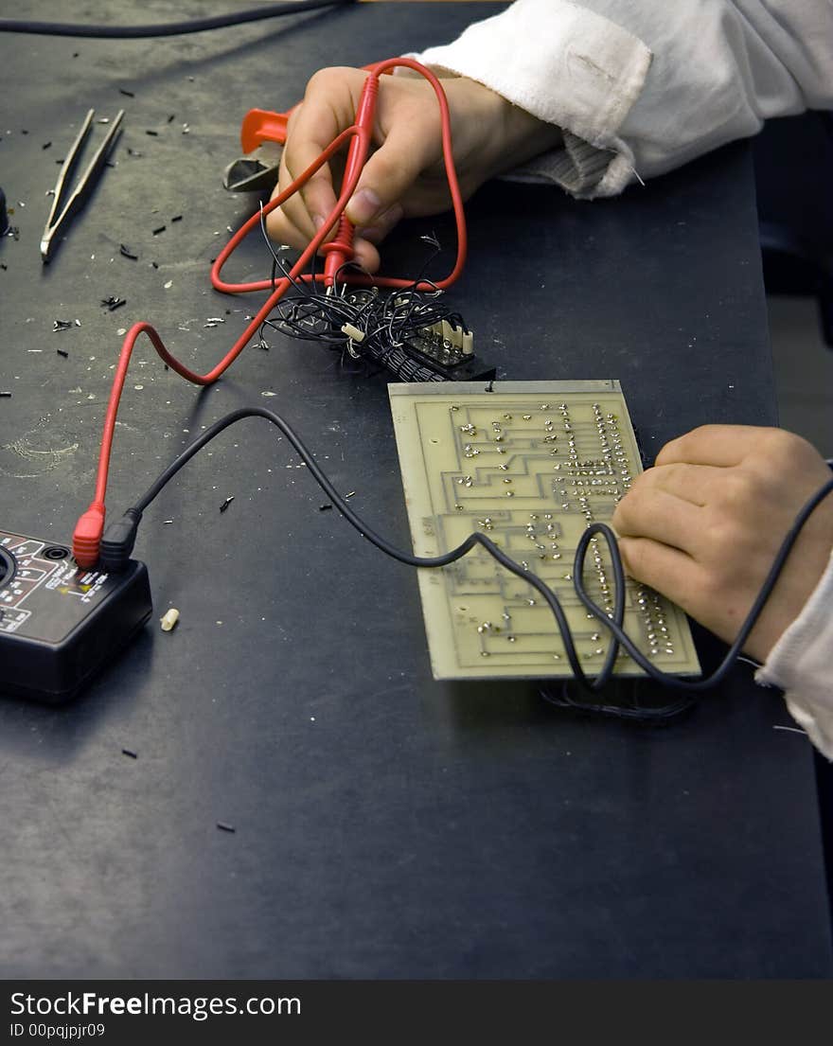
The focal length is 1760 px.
Lengthwise, the black probe plug at <119, 541> comes in at around 3 cm.
To fit around the metal tweezers at <80, 185>, the fingers should spread 2 cm.
The bundle of black wire at <361, 316> is at a depth of 102 cm.
The range from the camera to the red probe plug at <88, 536> is 86 cm.
